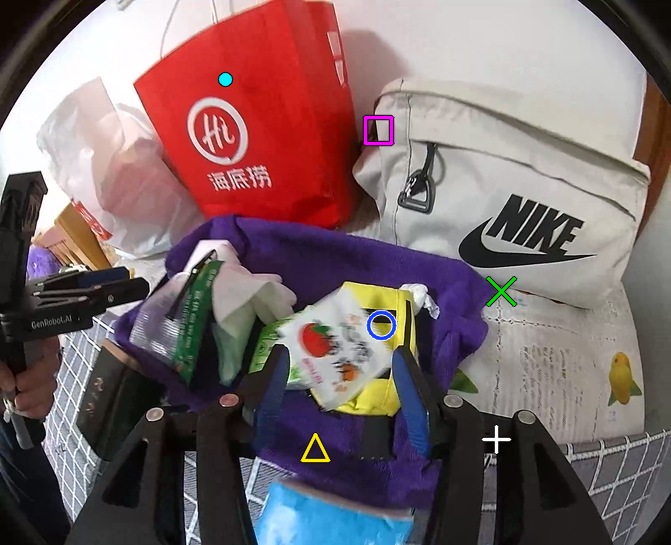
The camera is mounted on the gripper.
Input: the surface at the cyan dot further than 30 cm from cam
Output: nope
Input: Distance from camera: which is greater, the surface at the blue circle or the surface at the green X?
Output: surface at the green X
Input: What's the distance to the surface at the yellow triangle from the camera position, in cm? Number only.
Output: 16.9
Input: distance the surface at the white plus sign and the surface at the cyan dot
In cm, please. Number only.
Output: 30.5
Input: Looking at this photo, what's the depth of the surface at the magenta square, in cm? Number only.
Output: 21.5
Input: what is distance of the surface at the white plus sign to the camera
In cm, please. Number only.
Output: 6.1
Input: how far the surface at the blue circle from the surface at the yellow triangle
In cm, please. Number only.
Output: 10.9
